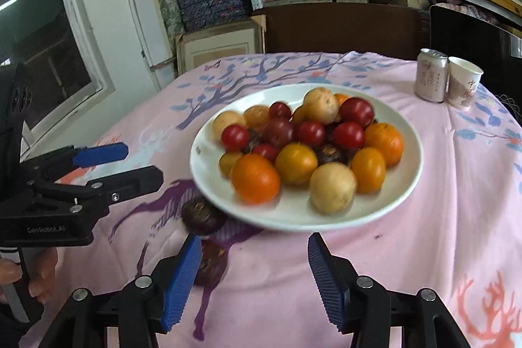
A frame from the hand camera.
> check: width of the orange @ (255, 178) < 5 cm? Write 1 for yes and 0 for no.
1
> Compare the depth of the orange @ (255, 178) and the can @ (431, 76). Which is farther?
the can
> The can @ (431, 76) and the white plate @ (292, 214): distance? Roughly is fine.
35 cm
